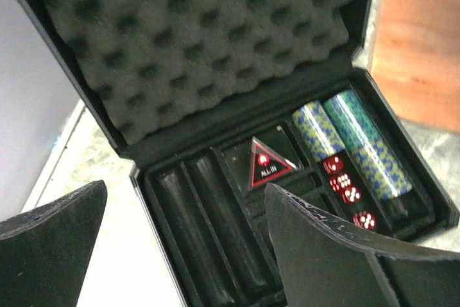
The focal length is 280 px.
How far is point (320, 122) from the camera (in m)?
0.33
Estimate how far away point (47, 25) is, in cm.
21.9
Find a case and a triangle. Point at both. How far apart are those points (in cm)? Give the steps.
Case: pixel (203, 205), depth: about 34.3 cm
Triangle: pixel (271, 165), depth: about 35.6 cm
Gap across the image: about 10.1 cm
Depth gap = 35.6 - 34.3 = 1.3 cm
Distance = sqrt(gap across the image^2 + depth gap^2) = sqrt(10.1^2 + 1.3^2) = 10.2 cm
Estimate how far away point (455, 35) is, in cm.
39.2
